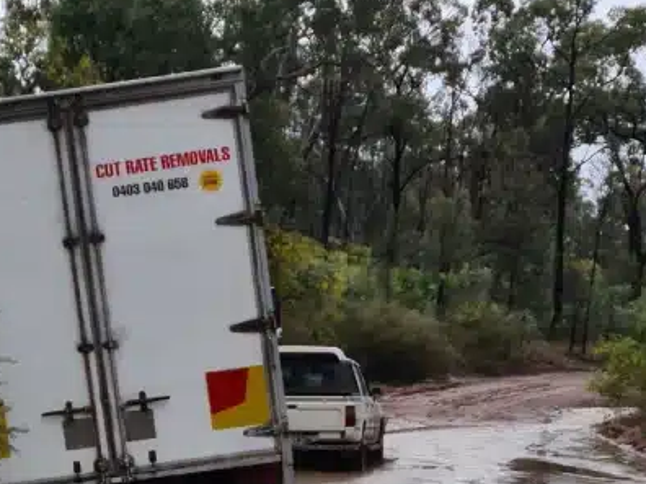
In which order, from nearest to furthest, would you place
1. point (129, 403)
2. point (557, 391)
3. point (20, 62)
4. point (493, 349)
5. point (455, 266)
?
point (129, 403), point (20, 62), point (557, 391), point (493, 349), point (455, 266)

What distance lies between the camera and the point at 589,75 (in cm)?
6133

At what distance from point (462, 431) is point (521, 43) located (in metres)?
38.3

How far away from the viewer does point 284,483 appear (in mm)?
9940

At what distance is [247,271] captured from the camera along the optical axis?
979cm

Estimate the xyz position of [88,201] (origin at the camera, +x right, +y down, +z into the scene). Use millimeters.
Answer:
(-1632, -283, 9686)

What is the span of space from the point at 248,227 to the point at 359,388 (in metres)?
9.77

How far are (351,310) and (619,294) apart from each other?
3004cm

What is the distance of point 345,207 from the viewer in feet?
218

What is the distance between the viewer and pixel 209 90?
9.93 meters

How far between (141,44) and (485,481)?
50.9 feet

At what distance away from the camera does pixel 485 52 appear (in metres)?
64.0

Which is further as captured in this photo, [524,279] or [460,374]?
[524,279]

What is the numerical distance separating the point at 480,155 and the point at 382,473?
49.0 meters

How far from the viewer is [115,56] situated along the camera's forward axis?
30771 mm

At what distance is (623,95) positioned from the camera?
201 feet

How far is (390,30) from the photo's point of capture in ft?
165

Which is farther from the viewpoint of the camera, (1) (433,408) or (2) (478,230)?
(2) (478,230)

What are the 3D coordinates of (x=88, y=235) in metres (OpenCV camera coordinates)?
(-1.63, -0.04, 9.65)

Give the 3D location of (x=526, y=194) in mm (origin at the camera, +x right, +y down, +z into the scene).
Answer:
(9561, -2217, 65571)

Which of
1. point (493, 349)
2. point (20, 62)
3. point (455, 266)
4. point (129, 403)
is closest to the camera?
point (129, 403)

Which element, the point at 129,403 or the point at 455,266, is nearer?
the point at 129,403

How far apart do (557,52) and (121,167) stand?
179 ft
